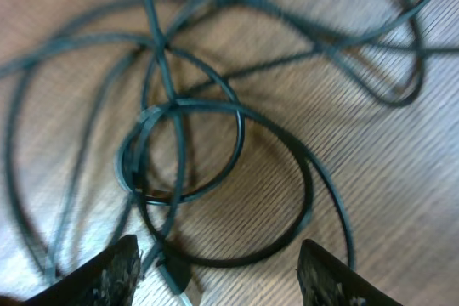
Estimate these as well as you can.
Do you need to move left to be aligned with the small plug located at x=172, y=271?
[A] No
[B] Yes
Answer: [B] Yes
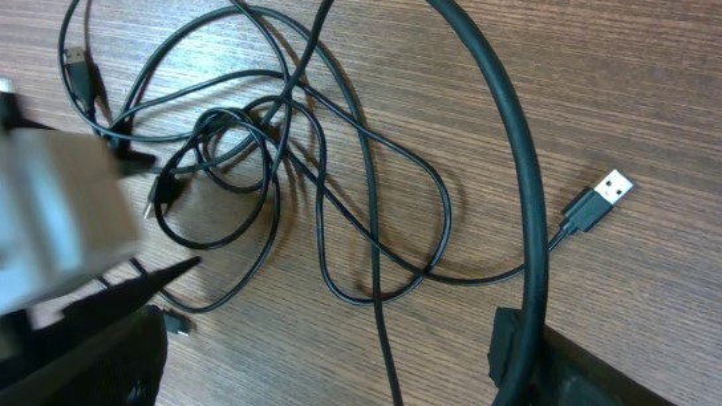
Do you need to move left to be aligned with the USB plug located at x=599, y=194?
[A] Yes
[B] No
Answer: [B] No
